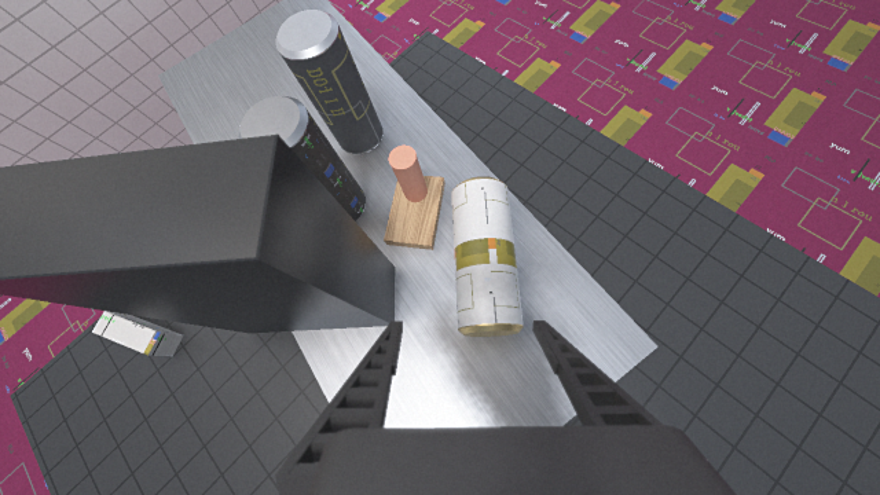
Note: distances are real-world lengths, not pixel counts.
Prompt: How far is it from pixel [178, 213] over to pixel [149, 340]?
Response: ~258 millimetres

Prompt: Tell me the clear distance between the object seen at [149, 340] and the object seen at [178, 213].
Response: ~71 millimetres

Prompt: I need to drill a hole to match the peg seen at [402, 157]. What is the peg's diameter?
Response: ~24 millimetres

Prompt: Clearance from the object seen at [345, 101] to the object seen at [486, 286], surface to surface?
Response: ~118 millimetres

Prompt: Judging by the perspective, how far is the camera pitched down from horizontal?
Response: ~69°

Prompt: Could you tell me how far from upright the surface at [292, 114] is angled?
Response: ~89°

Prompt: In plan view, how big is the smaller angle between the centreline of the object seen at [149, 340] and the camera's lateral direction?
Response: ~18°

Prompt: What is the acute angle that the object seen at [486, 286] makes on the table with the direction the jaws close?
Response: ~89°

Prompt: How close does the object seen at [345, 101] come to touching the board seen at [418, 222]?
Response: ~51 millimetres

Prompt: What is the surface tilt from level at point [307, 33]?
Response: ~0°

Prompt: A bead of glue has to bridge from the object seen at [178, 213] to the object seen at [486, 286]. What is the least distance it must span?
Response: ~61 millimetres

